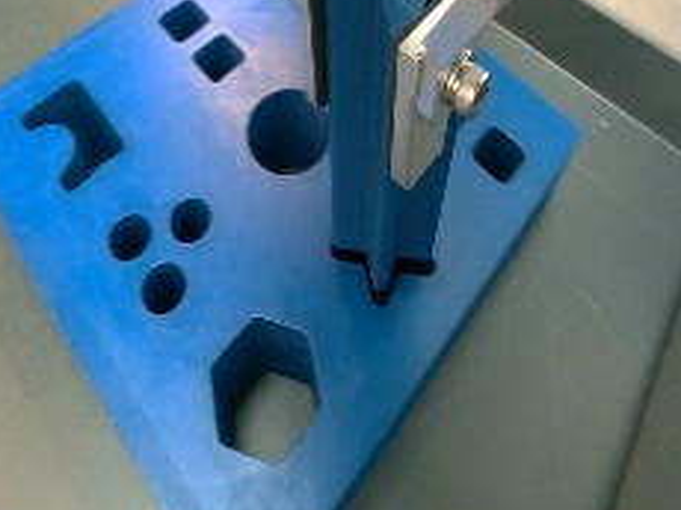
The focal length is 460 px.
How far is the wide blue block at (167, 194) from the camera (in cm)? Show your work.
True size ≈ 24.0 cm
Edges: (8, 84), (427, 374)
Apparent size = √((427 - 8)² + (374 - 84)²) = 510 px
Depth = focal length · true size / apparent size = 460 · 24.0 / 510 = 21.6 cm
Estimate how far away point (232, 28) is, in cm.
26.7
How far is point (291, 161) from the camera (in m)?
0.282
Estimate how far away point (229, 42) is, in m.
0.266
